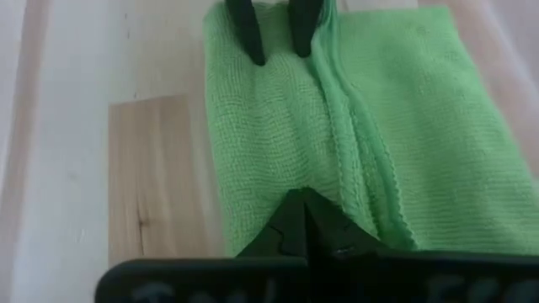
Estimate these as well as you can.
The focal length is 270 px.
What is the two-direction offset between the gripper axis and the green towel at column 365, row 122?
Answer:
right 0.032 m / up 0.025 m
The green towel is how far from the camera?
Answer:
about 0.123 m
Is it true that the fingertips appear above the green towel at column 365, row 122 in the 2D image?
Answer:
no
